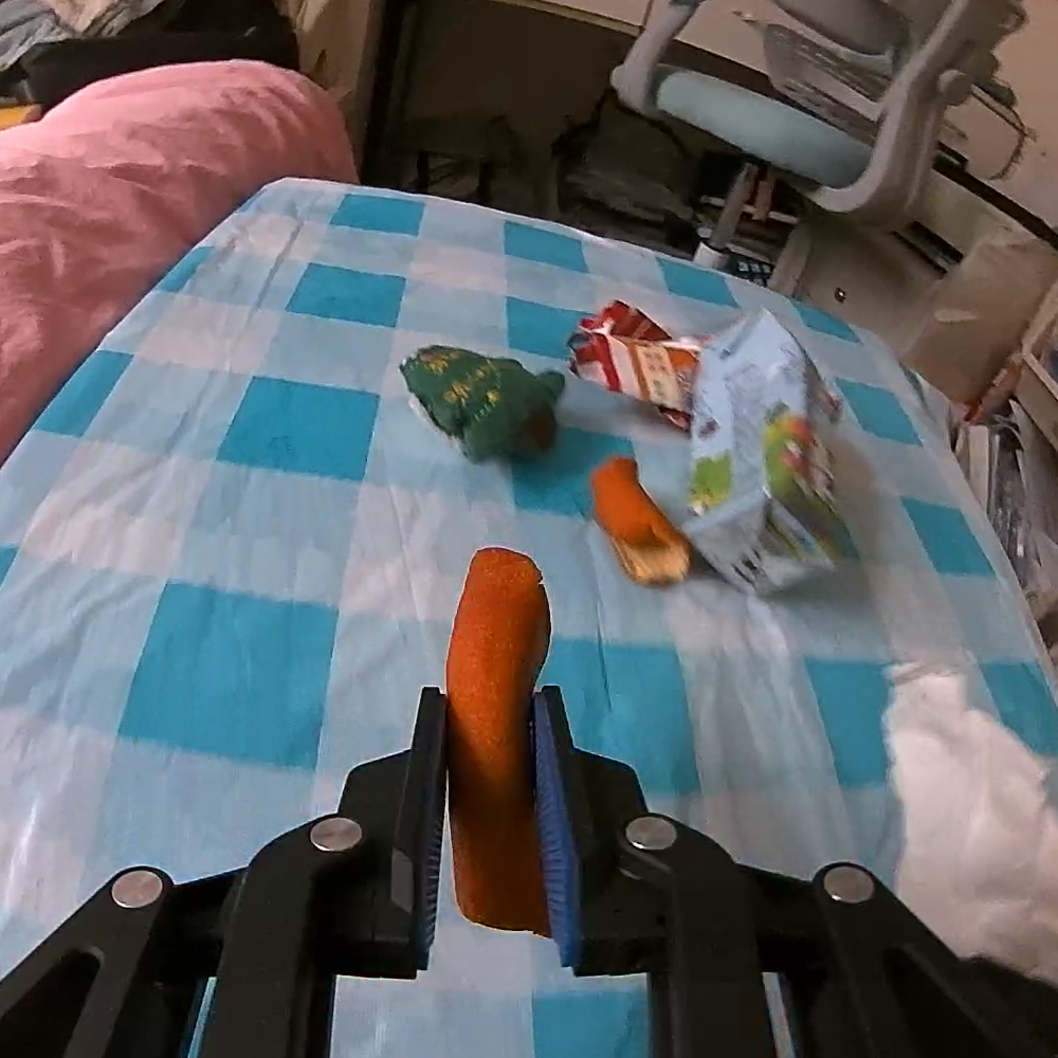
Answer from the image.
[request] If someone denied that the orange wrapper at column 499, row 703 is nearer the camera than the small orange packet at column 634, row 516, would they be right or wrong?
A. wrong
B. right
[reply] A. wrong
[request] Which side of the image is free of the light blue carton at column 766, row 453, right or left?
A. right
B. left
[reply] B. left
